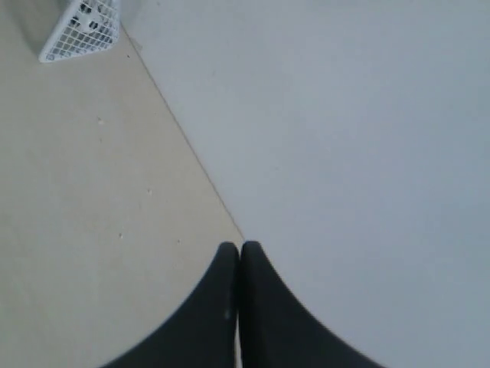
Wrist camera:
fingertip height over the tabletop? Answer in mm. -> 261
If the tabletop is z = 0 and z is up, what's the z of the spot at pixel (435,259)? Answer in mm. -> 215
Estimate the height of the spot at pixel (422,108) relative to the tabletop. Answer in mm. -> 264
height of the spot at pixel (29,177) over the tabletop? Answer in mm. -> 0
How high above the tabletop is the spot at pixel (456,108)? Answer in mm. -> 284
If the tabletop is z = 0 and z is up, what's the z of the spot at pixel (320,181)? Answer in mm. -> 150
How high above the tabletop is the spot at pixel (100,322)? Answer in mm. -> 0
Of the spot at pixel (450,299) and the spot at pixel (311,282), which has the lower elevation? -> spot at pixel (311,282)
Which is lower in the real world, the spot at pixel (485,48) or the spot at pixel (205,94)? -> spot at pixel (205,94)
